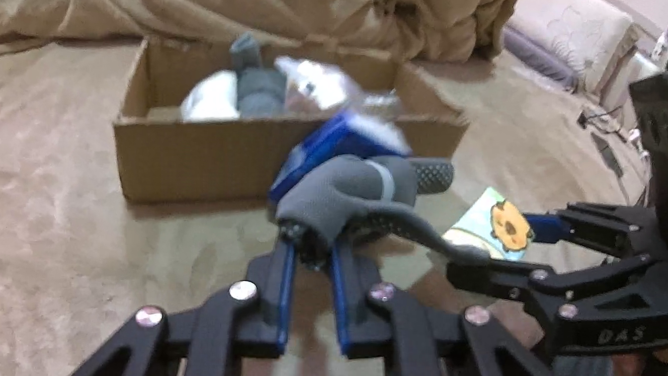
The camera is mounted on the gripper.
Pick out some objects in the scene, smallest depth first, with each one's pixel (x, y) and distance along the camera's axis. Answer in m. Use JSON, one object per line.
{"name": "blue plastic package", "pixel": [348, 132], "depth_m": 0.150}
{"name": "cardboard box", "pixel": [158, 160], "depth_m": 0.157}
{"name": "clear plastic bag", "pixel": [313, 87], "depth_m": 0.185}
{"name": "rolled gray sock", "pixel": [261, 92], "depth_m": 0.228}

